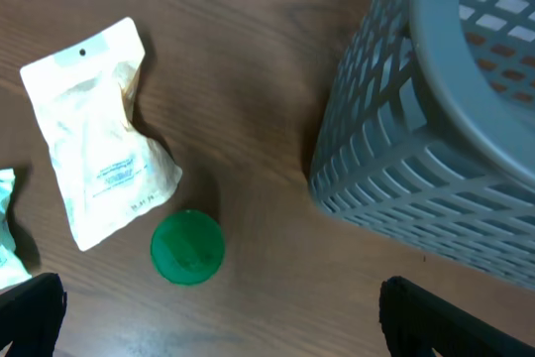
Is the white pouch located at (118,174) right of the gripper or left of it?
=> left
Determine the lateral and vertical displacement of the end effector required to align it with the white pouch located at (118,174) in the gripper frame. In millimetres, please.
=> 108 mm to the left; 70 mm down
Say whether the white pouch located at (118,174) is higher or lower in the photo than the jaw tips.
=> higher
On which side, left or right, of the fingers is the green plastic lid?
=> left
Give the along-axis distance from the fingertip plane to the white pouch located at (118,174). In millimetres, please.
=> ~231 mm
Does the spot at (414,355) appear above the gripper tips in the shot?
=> no
